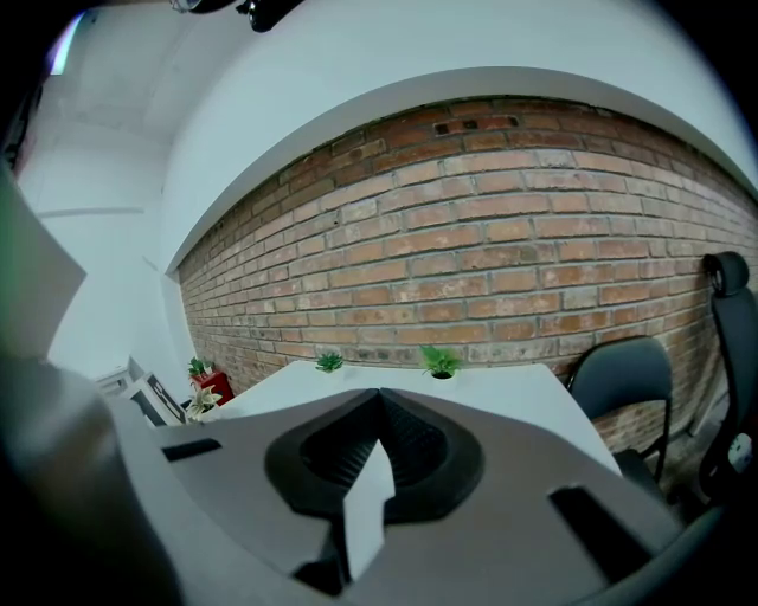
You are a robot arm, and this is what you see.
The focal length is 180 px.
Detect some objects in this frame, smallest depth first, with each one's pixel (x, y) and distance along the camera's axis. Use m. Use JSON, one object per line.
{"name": "green potted plant", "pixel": [443, 365], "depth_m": 0.339}
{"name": "green potted plant", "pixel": [329, 363], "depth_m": 0.430}

